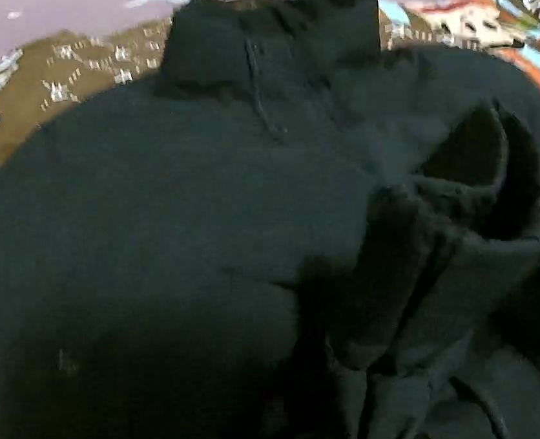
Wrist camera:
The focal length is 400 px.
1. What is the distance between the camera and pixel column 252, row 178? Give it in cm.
24.0 centimeters.
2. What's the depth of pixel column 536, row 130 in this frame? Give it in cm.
26.9 centimeters.
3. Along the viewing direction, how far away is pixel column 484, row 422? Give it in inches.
5.1 inches.
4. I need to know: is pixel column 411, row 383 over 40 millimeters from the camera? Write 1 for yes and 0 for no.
1
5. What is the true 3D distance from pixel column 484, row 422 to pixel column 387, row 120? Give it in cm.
23.8 centimeters.
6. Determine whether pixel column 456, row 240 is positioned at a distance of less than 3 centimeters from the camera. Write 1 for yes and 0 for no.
0
